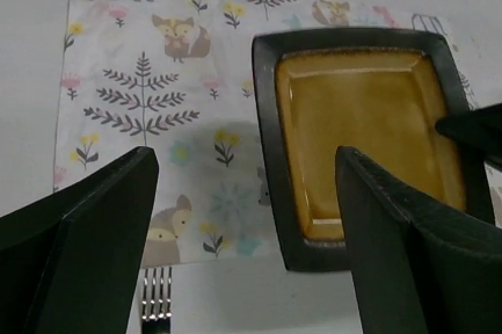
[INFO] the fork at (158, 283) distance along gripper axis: 42 millimeters
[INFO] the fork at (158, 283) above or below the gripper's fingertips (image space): below
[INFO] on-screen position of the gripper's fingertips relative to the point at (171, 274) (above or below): above
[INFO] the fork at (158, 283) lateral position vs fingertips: left by 80 millimeters
